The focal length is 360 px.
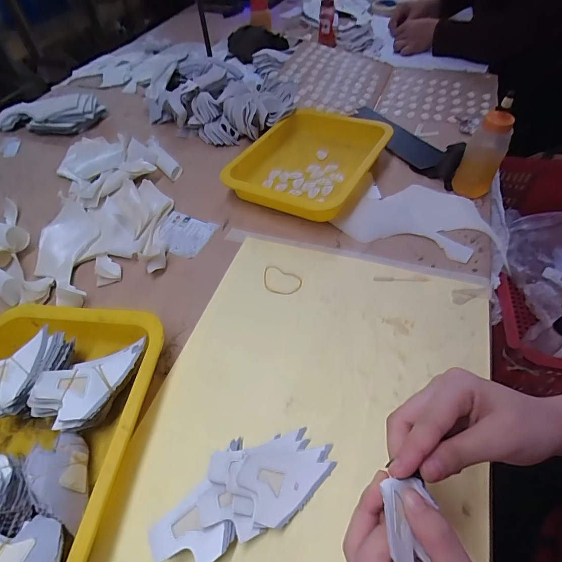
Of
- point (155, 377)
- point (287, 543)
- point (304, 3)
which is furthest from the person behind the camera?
point (304, 3)

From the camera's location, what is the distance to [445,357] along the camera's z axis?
1.233ft

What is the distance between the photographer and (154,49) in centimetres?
98.5

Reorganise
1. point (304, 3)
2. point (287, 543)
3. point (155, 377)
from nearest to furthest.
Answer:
1. point (287, 543)
2. point (155, 377)
3. point (304, 3)

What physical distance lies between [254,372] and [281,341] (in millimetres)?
47

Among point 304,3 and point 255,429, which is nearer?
point 255,429

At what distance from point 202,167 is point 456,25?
0.862m

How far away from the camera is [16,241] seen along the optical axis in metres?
0.483

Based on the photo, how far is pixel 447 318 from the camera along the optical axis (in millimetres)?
405

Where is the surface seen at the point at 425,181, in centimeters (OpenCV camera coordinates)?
(22.6, -15.6, 56.2)

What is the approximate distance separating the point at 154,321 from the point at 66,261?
200 mm

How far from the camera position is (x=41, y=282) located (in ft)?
1.511

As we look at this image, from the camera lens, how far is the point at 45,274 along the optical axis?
18.71 inches

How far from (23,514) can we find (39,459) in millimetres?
43

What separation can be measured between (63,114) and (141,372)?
0.593 m

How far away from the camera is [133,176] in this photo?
573 mm

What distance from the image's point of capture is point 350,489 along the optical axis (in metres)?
0.311

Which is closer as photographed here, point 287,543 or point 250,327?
point 287,543

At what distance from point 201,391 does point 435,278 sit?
11.98 inches

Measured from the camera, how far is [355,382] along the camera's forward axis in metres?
0.367

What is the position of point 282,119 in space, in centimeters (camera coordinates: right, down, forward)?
(0.3, -27.8, 62.0)

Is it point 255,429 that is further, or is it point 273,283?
point 273,283

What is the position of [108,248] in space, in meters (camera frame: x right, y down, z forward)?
(-0.234, -0.044, 0.489)
